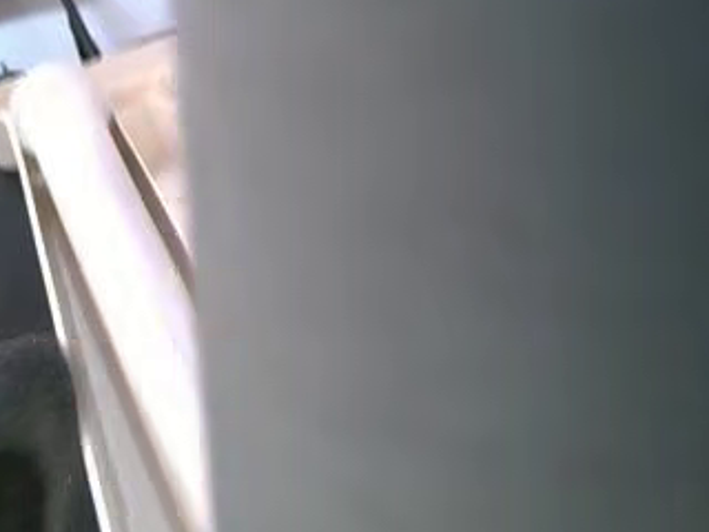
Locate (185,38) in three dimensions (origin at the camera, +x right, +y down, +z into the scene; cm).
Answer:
(-1.1, -1.5, 5.7)

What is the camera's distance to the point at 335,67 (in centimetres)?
4.9

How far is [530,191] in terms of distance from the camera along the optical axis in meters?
0.05

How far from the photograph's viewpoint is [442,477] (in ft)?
0.20

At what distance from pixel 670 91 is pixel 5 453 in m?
0.05

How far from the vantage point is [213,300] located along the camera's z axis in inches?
2.76

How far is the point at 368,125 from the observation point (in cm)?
5.1

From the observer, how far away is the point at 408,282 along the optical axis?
2.19 inches

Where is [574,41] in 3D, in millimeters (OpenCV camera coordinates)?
(12, -12, 49)

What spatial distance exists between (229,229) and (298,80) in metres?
0.02

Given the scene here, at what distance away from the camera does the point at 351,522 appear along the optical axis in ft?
0.21

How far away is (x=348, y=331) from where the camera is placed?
0.194ft

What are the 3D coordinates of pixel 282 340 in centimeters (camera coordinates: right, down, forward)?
(-0.5, 0.5, 6.4)

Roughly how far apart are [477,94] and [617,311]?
1.5cm

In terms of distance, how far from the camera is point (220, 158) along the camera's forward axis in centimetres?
5.9
